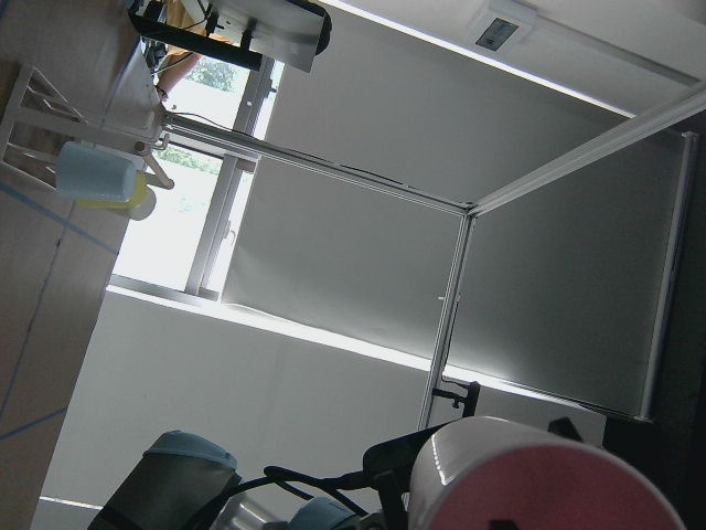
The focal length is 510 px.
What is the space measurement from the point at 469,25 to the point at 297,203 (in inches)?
49.53

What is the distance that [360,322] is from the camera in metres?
2.654

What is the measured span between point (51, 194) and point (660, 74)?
284.7 cm

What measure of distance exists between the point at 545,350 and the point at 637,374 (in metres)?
0.595

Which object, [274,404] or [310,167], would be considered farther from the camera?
[274,404]

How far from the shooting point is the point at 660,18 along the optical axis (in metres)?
2.285

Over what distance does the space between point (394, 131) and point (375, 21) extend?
0.614 meters

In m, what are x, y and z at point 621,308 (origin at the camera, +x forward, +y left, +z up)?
(2.954, -1.544, -0.234)

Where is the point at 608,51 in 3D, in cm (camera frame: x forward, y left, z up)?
(255.0, -127.1, 108.0)

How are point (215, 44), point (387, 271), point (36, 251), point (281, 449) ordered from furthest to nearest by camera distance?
point (387, 271), point (281, 449), point (215, 44), point (36, 251)

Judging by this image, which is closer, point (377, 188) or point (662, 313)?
point (377, 188)

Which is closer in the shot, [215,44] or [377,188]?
[215,44]

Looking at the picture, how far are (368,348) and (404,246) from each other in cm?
56.3

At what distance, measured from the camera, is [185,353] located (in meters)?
2.452

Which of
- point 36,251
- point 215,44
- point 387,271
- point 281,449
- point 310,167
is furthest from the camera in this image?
point 387,271

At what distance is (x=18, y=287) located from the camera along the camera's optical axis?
2.701 feet

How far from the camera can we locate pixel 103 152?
2.232ft

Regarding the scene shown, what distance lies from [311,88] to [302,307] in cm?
115.6

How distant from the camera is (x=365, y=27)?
9.113 feet

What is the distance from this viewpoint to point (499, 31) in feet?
8.195

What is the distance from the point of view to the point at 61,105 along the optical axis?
0.782 m

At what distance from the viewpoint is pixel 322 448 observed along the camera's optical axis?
253.7 centimetres

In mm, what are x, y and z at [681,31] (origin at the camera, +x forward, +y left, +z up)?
(2331, -1500, 1082)
